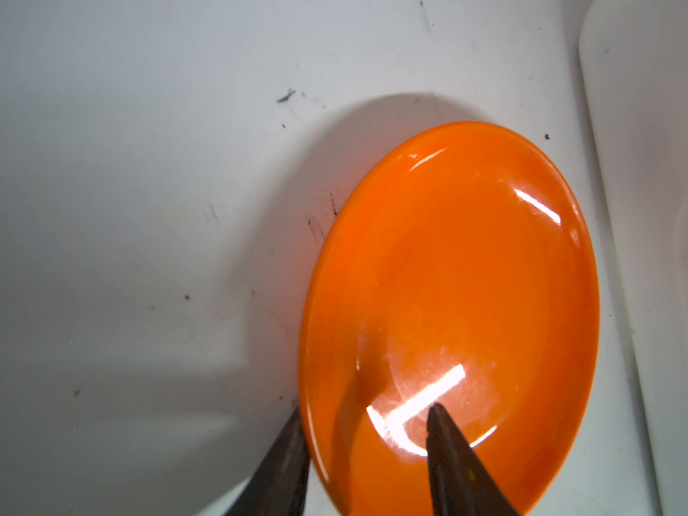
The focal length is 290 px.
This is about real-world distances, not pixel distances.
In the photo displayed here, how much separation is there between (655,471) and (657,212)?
0.18 metres

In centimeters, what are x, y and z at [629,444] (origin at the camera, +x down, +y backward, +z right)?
(12.1, -18.6, 19.7)

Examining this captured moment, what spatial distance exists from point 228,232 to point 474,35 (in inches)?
5.05

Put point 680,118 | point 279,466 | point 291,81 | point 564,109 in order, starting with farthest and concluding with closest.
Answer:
point 564,109
point 680,118
point 291,81
point 279,466

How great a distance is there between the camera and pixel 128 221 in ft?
0.26

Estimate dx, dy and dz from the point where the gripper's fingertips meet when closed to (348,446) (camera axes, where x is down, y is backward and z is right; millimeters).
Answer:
(9, -2, -6)

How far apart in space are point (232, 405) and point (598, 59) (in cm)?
21.6

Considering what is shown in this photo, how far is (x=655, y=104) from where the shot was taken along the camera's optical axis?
121 millimetres

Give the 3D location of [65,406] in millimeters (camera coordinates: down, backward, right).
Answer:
(34, -78, -67)

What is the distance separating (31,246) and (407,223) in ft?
0.33

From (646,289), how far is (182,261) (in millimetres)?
228

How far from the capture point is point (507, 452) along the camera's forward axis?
0.12 m

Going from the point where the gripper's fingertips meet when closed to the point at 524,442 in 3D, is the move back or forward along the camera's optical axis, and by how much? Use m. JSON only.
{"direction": "forward", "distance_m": 0.031}

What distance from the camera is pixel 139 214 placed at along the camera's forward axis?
0.265ft

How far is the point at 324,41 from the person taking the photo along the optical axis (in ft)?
0.32

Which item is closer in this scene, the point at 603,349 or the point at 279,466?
the point at 279,466

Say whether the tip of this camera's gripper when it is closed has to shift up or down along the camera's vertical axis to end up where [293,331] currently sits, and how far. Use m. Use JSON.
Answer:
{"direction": "up", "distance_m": 0.026}

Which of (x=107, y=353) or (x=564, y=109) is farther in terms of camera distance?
(x=564, y=109)

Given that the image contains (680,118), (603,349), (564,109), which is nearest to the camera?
(680,118)

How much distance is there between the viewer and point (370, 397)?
0.10 m

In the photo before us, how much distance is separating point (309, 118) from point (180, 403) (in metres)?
0.09

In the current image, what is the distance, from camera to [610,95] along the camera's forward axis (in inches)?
5.32

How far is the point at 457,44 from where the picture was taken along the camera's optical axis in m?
0.12

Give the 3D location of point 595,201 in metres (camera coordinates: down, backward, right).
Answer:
(-0.032, -0.160, 0.150)

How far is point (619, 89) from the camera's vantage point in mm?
131

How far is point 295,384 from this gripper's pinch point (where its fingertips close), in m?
0.03

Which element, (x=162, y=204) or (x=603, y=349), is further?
(x=603, y=349)
